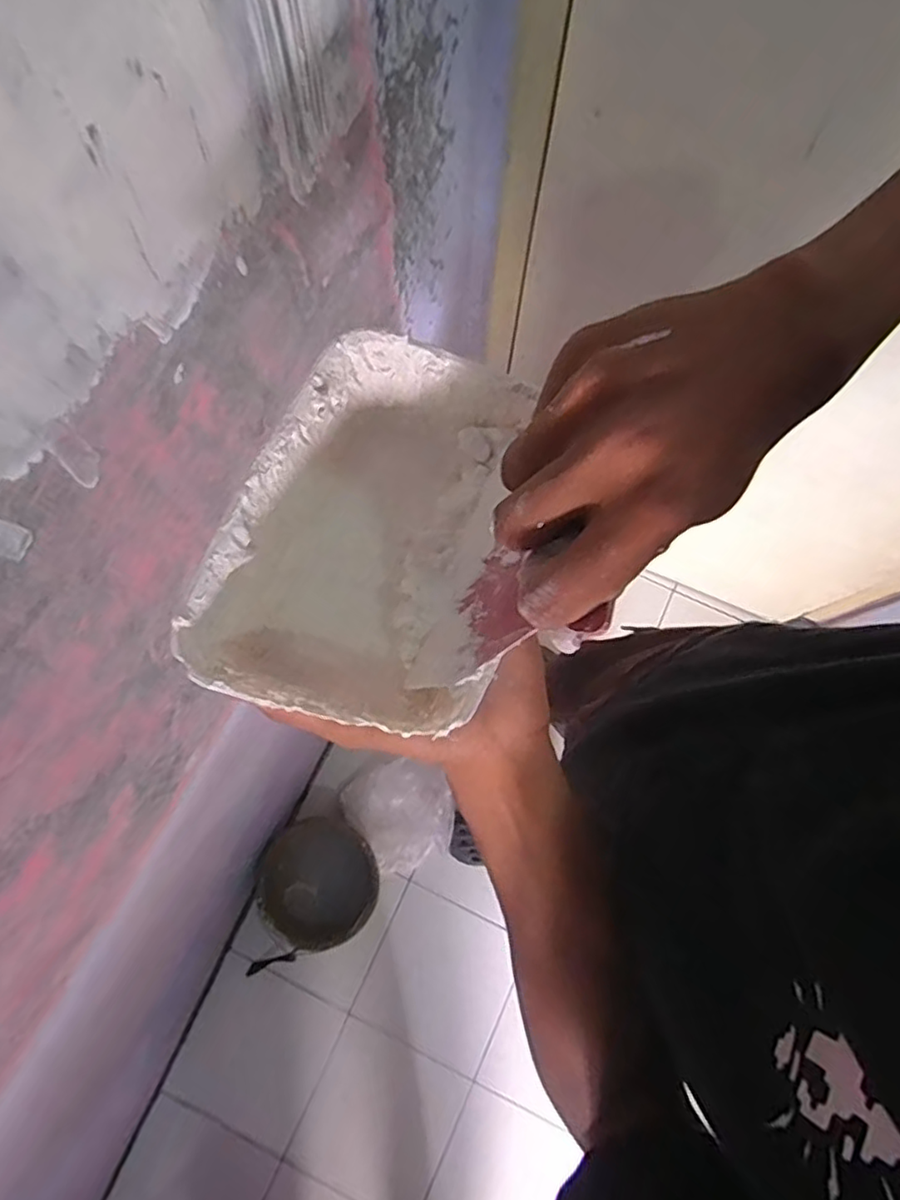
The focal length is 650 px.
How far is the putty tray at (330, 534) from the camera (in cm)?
29.3
